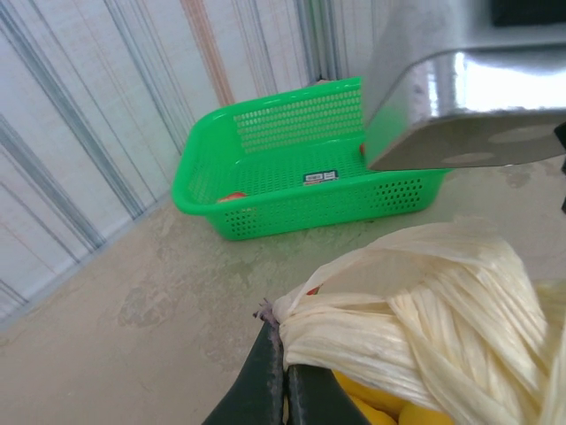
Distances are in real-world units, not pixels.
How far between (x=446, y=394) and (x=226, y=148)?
567 mm

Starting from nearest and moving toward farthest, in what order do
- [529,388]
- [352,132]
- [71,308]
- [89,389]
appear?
[529,388], [89,389], [71,308], [352,132]

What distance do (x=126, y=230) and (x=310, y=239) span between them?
33.2 centimetres

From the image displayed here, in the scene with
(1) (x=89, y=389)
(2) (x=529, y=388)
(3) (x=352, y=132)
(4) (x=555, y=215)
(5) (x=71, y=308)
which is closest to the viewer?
(2) (x=529, y=388)

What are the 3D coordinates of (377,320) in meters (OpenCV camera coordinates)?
(0.021, 0.024, 0.076)

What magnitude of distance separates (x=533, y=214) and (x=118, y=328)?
0.528 meters

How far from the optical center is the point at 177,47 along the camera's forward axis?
0.578 m

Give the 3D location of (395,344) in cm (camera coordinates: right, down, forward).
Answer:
(2.4, 2.8, 7.2)

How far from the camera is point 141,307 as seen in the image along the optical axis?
44.0cm

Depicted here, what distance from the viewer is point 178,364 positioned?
372 mm

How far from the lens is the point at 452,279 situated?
0.079 meters

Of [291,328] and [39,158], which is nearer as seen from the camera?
[291,328]

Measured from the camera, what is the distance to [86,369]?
39.2 centimetres

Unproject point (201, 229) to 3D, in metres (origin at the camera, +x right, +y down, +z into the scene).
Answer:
(-0.119, 0.030, 0.525)

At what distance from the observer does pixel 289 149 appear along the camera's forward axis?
2.021 ft

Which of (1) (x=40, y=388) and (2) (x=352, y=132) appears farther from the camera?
(2) (x=352, y=132)

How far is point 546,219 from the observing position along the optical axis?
1.328 feet

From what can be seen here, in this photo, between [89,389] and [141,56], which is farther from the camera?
[141,56]

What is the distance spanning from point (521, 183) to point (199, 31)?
1.832ft

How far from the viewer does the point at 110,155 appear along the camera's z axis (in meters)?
0.550

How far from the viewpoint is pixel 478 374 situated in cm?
6.8

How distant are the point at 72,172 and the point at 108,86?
0.460 feet

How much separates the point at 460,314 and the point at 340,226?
39.5cm
